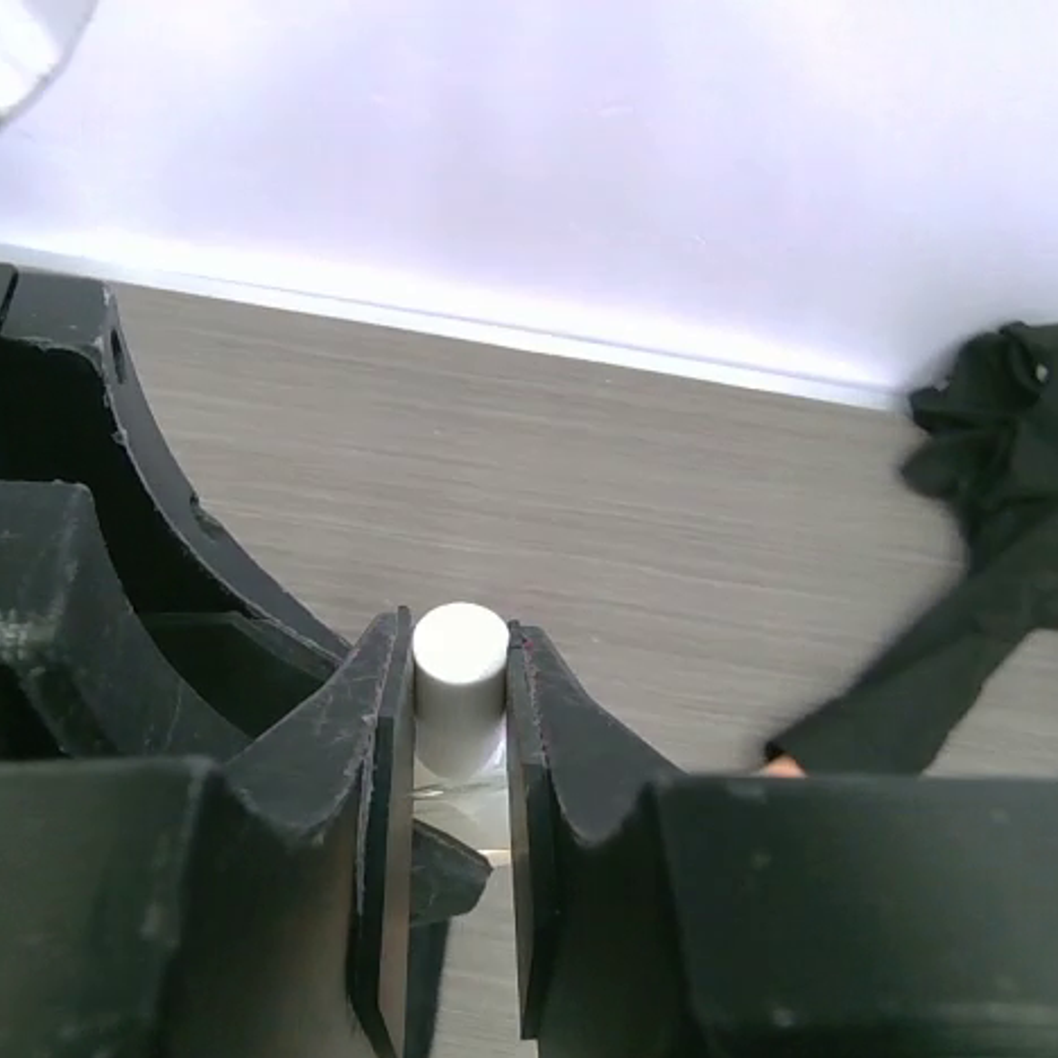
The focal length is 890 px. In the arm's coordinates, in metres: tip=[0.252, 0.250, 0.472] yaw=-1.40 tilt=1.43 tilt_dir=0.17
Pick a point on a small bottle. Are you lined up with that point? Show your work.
Small bottle: at (462, 638)
Going straight down, the gripper lands at: (466, 648)
Gap right in the image ≈ 0.000 m
Gap up in the image ≈ -0.002 m
Image right, in the arm's axes = (cos(yaw), sin(yaw)) = (cos(-1.40), sin(-1.40)) = (0.170, -0.985)
Image up, in the arm's axes = (-sin(yaw), cos(yaw)) = (0.985, 0.170)
Move = gap right · image right + gap up · image up = 0.000 · (0.170, -0.985) + (-0.002) · (0.985, 0.170) = (-0.002, 0.000) m
New position = tip + move = (0.252, 0.250) + (-0.002, 0.000) = (0.250, 0.250) m
Length of the move = √((-0.002)² + 0.000²) = 0.002 m
Lined up (within 0.02 m)? 0.002 < 0.02, so yes
